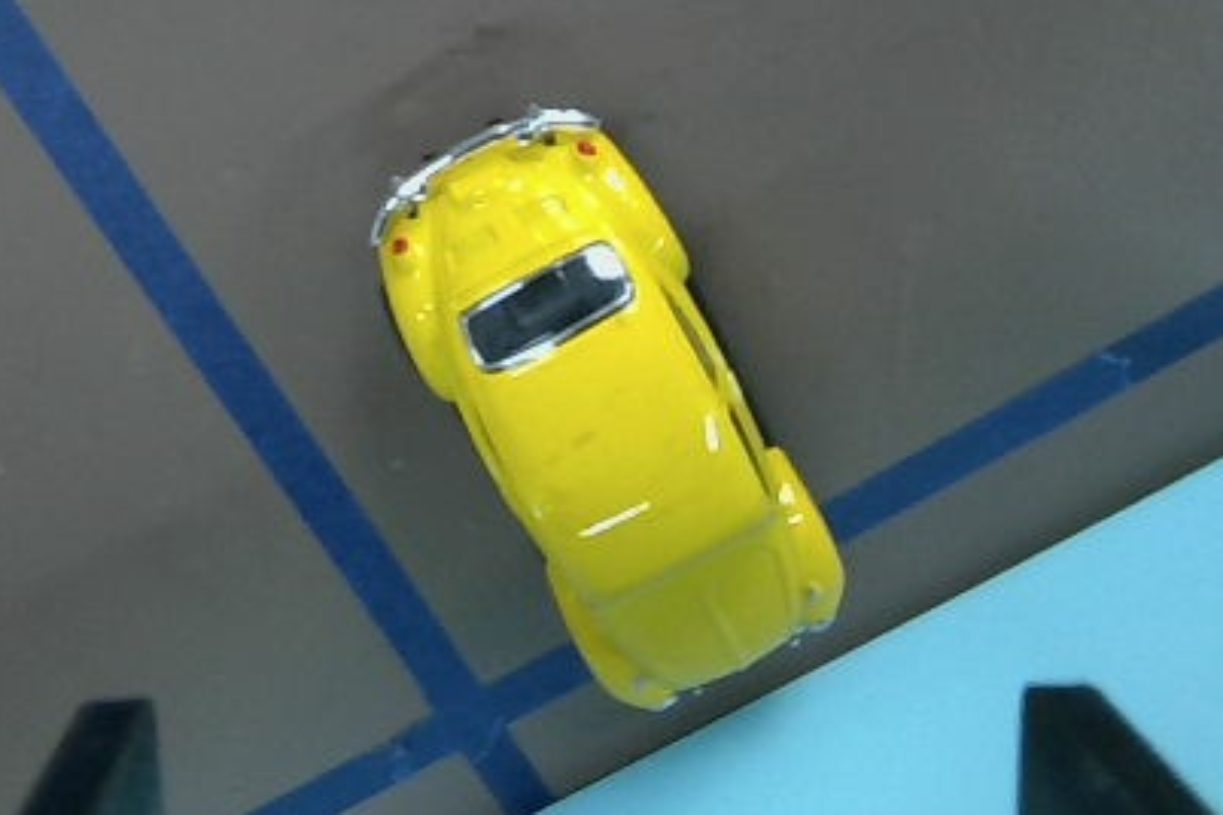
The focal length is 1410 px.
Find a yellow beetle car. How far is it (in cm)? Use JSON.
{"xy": [533, 260], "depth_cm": 21.0}
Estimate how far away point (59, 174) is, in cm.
22.9
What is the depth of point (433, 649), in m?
0.260
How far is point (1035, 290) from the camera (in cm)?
24.8
